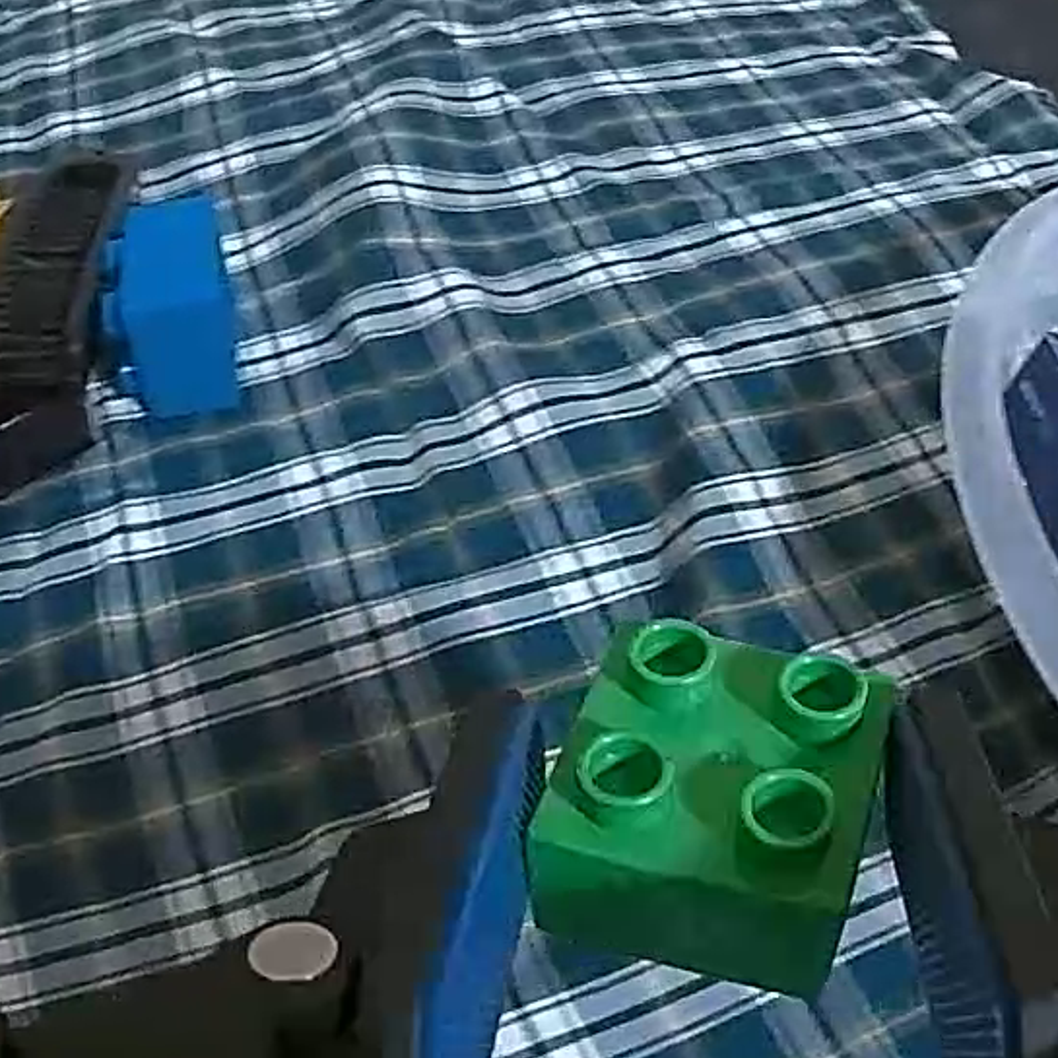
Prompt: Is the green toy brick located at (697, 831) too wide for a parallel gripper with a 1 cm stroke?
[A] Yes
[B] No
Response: [A] Yes

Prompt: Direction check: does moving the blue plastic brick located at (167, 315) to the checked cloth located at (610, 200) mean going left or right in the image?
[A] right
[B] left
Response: [A] right

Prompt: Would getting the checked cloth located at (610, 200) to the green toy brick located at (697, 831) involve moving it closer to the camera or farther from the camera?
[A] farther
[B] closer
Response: [B] closer

